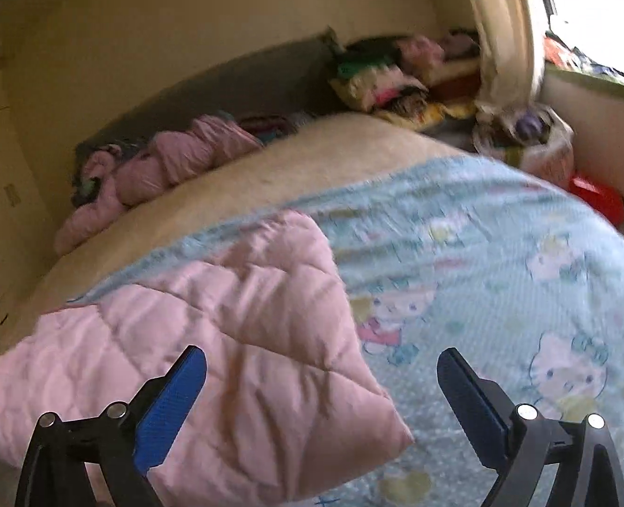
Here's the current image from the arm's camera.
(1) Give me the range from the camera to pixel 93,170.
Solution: Roughly 50.9 in from the viewpoint.
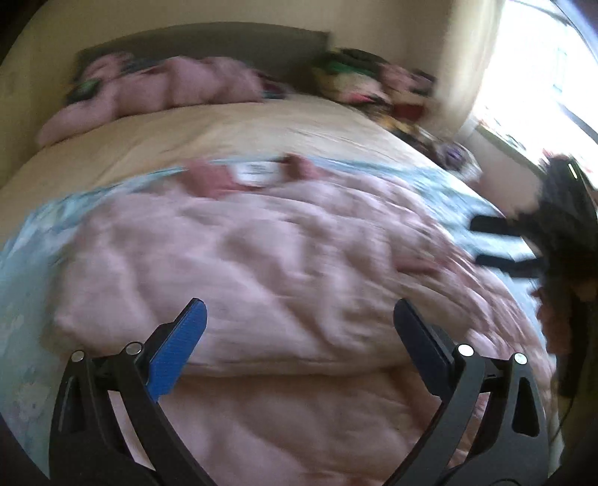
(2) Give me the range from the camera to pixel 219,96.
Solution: Roughly 37.9 in from the viewpoint.
